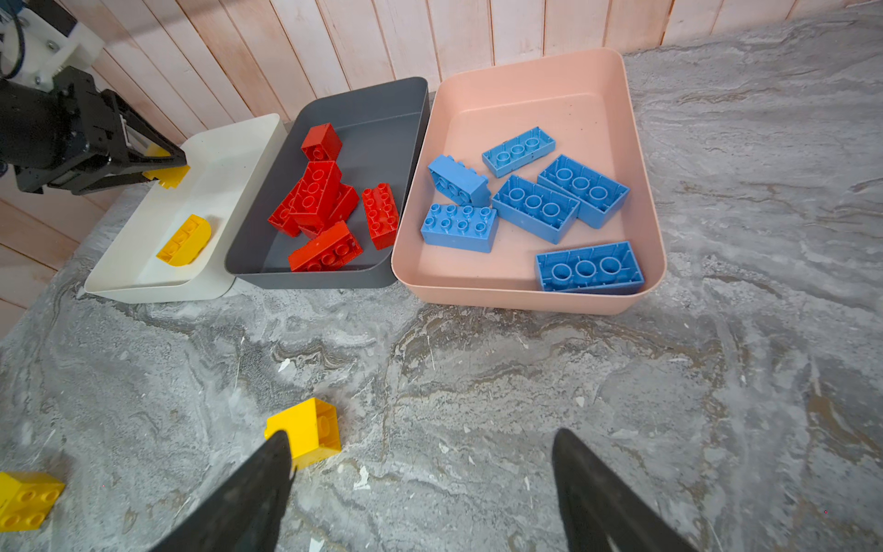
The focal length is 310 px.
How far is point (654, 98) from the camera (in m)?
0.315
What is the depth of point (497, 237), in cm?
27.8
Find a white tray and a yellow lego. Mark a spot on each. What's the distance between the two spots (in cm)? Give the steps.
White tray: pixel (231, 154), depth ≈ 50.3 cm
Yellow lego: pixel (308, 420), depth ≈ 21.2 cm
Difference across the image ≈ 35.7 cm
Depth difference = 50.3 − 21.2 = 29.1 cm
Distance = √(difference across the image² + depth difference²) = √(35.7² + 29.1²) = 46.1 cm
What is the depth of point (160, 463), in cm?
26.2
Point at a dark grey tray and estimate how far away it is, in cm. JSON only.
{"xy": [378, 117], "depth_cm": 43.1}
